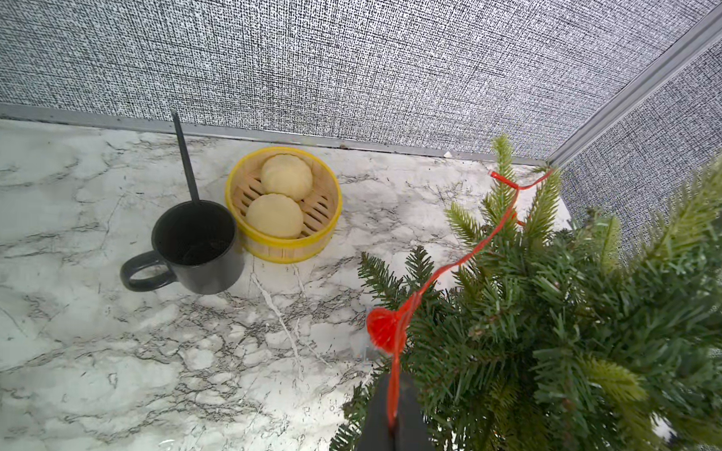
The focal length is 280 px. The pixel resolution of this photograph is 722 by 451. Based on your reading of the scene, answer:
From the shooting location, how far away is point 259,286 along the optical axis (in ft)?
1.362

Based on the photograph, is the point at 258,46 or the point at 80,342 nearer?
the point at 80,342

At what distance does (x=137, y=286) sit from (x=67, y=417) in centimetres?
12.7

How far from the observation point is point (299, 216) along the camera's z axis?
1.367ft

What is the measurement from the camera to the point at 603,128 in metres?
0.654

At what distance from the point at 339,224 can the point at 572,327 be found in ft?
1.235

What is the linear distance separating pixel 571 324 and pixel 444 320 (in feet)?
0.299

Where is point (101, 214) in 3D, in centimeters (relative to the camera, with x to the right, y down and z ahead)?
(-33.9, -1.4, 40.6)

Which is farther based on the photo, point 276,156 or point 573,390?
point 276,156

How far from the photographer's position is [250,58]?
1.503 feet

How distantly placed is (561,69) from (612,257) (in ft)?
1.820

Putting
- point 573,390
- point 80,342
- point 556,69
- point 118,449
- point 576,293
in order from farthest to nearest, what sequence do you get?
point 556,69 > point 80,342 > point 118,449 > point 576,293 > point 573,390

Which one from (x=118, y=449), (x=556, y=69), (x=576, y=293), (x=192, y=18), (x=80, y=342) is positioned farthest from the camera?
(x=556, y=69)

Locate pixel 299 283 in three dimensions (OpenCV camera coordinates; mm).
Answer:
(-89, 81, 432)

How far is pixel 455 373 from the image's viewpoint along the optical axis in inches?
7.47

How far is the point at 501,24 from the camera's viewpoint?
1.504 feet

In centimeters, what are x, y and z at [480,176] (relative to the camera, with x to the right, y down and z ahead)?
(28.8, -11.0, 64.9)

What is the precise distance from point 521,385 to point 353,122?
0.515m

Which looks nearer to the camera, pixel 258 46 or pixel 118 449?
pixel 118 449

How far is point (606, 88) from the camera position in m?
0.600

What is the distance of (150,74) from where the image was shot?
45.8cm

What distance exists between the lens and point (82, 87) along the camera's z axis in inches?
18.05

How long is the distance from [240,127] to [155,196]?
189 mm
